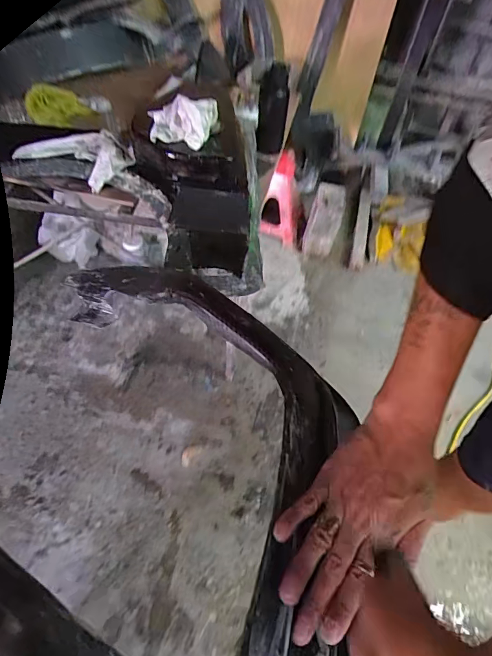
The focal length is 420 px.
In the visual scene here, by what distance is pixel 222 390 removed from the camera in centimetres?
132.6

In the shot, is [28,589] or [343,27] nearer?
[28,589]

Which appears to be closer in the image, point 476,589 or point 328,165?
point 476,589

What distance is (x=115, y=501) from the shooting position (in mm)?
1107

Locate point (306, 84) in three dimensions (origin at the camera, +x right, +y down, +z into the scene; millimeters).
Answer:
(212, -852, 1473)

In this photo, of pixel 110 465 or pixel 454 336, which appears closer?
pixel 454 336

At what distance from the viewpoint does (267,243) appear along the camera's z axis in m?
1.73

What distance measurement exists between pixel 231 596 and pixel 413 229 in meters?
1.49

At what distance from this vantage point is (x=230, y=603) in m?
0.98

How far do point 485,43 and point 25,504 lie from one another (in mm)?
2034

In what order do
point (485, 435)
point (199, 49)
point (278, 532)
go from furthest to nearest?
point (199, 49) → point (485, 435) → point (278, 532)

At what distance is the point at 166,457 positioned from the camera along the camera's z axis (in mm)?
1190

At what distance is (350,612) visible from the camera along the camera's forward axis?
295 mm

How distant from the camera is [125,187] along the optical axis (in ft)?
3.06

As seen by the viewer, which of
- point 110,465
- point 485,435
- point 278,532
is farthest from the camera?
point 110,465

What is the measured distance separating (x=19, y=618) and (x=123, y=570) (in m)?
0.88

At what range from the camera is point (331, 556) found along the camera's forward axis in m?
0.31

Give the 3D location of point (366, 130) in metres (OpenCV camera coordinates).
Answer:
(0.522, -0.860, 1.832)

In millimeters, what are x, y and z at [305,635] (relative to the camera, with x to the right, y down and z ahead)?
(41, 211, 289)

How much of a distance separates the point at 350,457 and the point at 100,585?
90.6 cm

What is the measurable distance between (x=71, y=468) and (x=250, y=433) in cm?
50.7

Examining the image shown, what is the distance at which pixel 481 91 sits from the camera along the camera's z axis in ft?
5.52

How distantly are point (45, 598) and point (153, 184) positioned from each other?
0.81m
